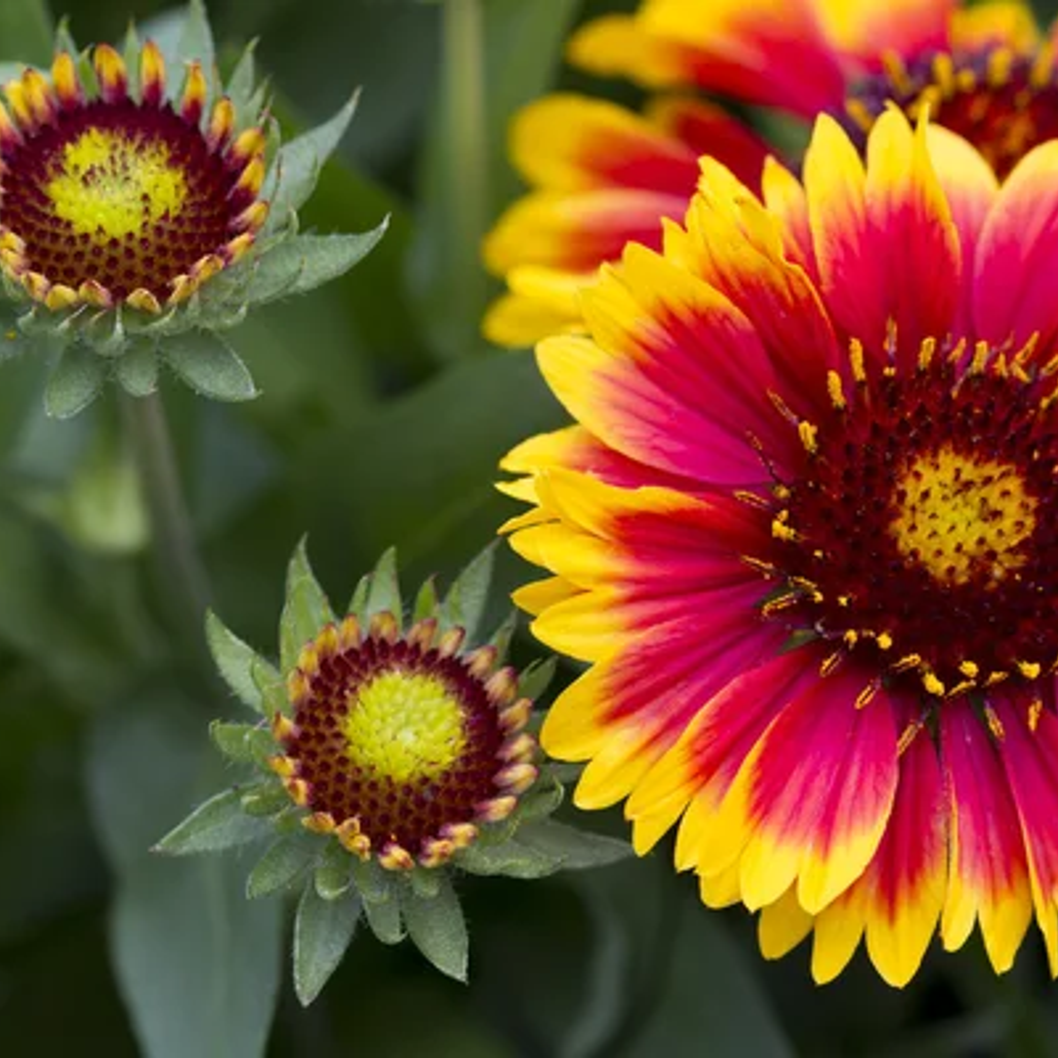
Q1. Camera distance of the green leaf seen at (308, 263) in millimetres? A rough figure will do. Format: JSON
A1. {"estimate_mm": 284}

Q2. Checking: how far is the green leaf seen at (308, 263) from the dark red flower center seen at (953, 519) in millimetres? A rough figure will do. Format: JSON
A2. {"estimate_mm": 68}

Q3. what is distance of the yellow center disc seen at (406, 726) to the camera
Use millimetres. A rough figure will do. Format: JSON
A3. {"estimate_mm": 275}

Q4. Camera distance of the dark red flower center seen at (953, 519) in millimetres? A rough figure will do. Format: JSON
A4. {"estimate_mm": 302}

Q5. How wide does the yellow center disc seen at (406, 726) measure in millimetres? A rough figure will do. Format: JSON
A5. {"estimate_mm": 11}

